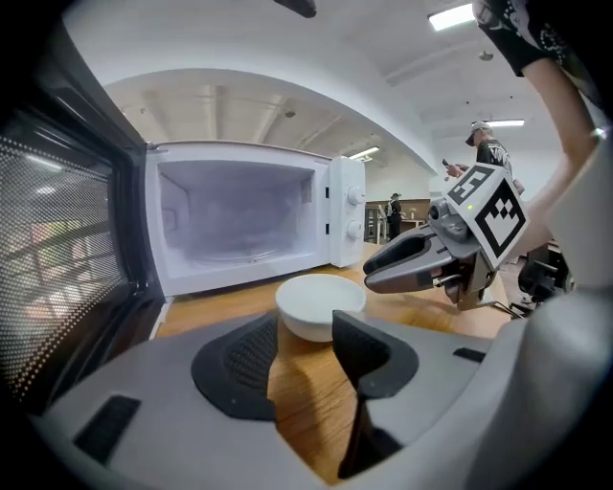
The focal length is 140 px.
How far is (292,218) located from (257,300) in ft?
0.78

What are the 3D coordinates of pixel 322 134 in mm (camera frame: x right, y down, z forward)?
(446, -2992, 3349)

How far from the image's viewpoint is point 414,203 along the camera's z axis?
3.94 metres

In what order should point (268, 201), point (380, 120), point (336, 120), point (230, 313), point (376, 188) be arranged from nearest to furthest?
point (230, 313) → point (268, 201) → point (380, 120) → point (336, 120) → point (376, 188)

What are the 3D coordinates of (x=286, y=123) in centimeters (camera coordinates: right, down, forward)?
(-46.1, -294.3, 290.0)

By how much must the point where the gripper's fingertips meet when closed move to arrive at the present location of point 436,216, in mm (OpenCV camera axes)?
(154, -88, 32)

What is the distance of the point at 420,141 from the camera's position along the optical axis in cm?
223.5

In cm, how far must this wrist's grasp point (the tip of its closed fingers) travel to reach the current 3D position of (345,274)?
22.0

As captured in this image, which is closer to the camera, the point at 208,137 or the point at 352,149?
the point at 208,137

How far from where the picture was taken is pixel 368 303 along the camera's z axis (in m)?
0.20

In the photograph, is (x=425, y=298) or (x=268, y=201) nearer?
(x=425, y=298)

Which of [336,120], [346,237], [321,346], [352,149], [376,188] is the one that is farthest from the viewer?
[376,188]

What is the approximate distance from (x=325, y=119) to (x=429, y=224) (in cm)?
380.5

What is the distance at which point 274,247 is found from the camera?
362 mm

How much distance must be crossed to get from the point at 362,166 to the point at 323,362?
14.80 inches

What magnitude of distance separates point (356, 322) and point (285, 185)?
40.5 centimetres

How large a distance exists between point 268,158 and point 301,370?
0.30 metres

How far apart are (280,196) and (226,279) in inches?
12.56

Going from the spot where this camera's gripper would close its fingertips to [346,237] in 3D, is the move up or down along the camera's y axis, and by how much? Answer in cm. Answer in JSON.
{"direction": "up", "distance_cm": 6.8}

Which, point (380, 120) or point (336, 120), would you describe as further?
point (336, 120)

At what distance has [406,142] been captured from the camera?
6.362 feet

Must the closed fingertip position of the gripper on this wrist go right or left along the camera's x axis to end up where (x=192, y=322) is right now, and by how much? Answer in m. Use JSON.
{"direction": "left", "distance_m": 0.163}

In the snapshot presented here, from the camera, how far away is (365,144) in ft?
11.66

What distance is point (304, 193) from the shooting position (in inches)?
12.99

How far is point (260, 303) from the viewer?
21.3cm

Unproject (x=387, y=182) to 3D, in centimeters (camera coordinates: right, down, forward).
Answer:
(289.1, -221.1, 449.6)

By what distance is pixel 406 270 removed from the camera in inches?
4.98
